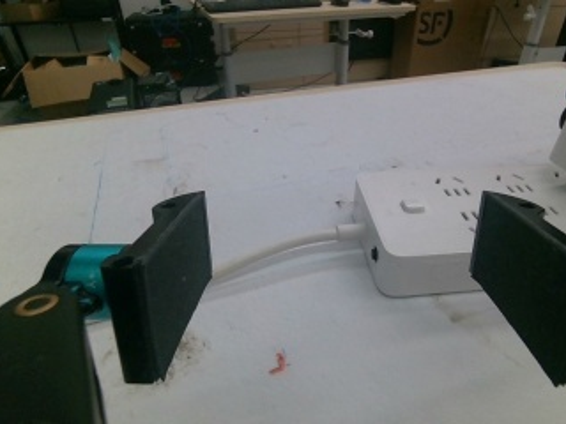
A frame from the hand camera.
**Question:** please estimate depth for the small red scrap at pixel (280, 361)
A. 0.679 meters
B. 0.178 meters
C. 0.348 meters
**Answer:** B

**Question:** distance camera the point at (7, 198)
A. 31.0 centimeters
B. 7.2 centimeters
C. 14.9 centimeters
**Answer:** A

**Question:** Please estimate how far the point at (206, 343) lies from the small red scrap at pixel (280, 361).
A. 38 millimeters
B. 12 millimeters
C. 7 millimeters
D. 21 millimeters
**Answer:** A

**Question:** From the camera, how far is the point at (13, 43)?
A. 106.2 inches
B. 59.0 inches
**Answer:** A

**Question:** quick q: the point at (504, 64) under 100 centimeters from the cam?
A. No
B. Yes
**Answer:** A

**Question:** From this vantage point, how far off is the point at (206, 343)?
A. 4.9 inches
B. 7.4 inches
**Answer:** B

